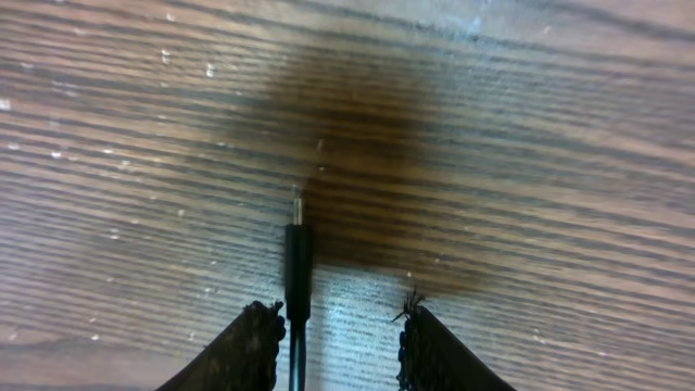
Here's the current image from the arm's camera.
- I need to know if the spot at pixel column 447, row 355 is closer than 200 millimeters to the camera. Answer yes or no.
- yes
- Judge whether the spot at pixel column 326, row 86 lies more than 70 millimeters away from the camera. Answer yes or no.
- yes
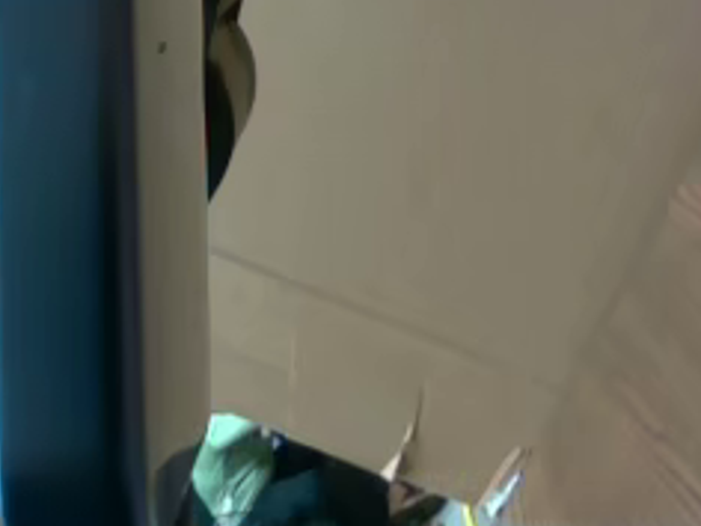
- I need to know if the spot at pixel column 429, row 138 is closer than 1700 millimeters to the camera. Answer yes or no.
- yes
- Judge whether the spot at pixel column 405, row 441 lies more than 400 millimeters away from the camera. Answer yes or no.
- yes
